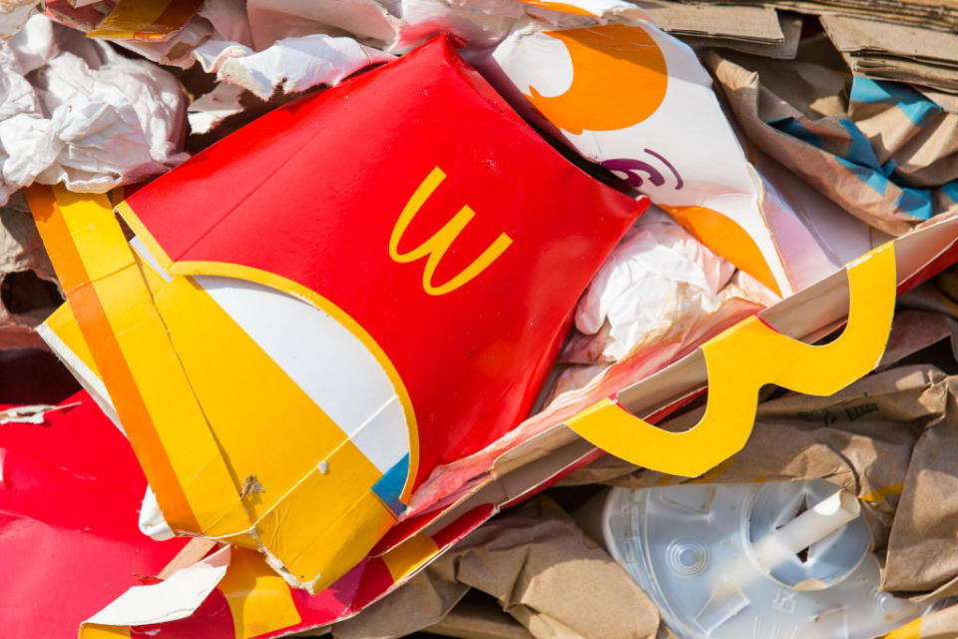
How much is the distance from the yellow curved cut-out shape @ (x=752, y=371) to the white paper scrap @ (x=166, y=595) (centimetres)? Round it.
18 centimetres

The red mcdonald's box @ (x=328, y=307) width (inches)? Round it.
4 inches

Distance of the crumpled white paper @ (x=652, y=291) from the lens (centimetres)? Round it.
42 centimetres

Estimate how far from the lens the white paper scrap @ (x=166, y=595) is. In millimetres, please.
414 millimetres

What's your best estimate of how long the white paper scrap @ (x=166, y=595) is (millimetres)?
45 millimetres

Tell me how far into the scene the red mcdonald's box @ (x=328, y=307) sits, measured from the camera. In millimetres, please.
394 millimetres

